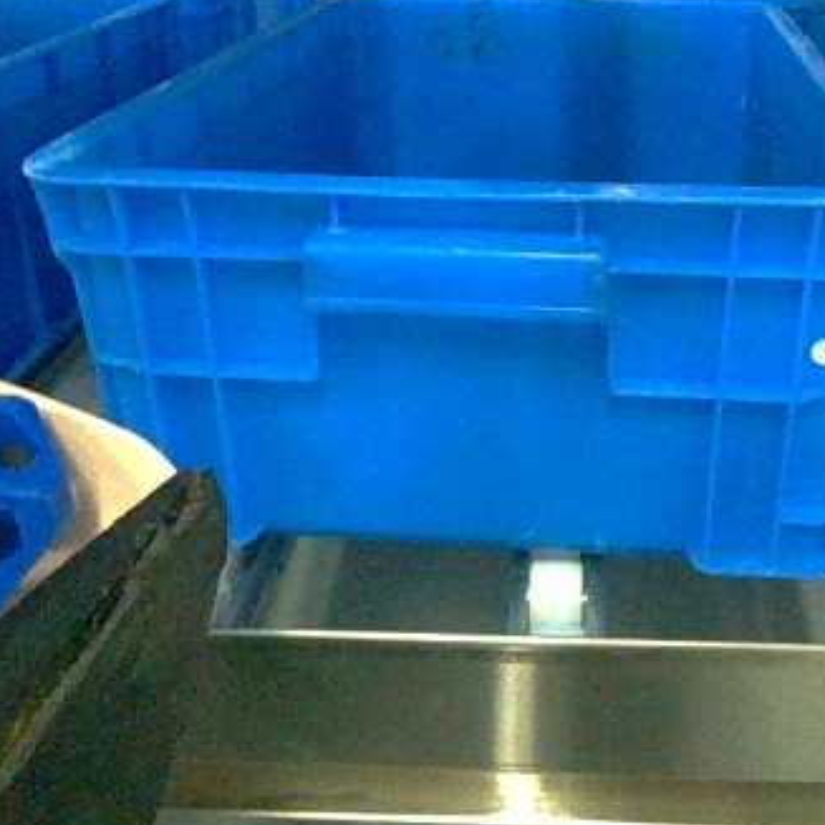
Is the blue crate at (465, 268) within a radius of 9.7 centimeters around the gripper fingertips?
No.
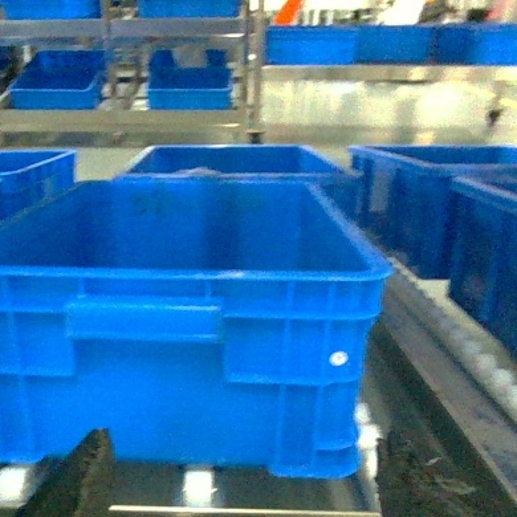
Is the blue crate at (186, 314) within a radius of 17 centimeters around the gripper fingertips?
No.
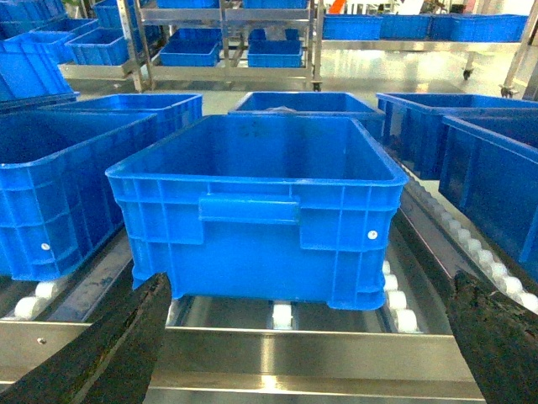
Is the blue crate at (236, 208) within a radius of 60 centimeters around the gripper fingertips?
Yes.
